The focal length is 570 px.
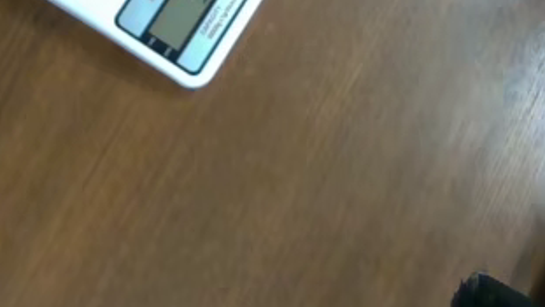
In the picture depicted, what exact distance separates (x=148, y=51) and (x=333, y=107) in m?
0.112

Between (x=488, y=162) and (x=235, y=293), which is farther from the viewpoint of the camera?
(x=488, y=162)

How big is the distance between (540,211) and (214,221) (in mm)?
188

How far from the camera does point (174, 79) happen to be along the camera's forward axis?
309 mm

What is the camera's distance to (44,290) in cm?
30.7

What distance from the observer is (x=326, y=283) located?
1.087 feet

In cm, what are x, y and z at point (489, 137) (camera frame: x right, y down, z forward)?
(12.5, -1.0, 35.2)

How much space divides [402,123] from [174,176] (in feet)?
0.445

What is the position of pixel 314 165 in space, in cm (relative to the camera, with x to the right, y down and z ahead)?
(2.3, 0.6, 33.4)

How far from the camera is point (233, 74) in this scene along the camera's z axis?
1.085 feet

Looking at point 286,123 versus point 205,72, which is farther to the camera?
point 286,123

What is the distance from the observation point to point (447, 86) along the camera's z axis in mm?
350

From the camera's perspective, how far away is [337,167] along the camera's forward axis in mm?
336

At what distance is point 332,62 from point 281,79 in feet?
0.106

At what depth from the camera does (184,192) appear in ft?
1.057

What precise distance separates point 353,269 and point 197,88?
134 millimetres

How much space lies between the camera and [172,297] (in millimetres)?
318

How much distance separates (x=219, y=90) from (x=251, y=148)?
1.50 inches

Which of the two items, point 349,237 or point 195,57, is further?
point 349,237

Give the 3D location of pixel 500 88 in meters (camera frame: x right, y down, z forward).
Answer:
(0.133, -0.039, 0.355)

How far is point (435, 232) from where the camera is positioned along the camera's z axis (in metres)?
0.343
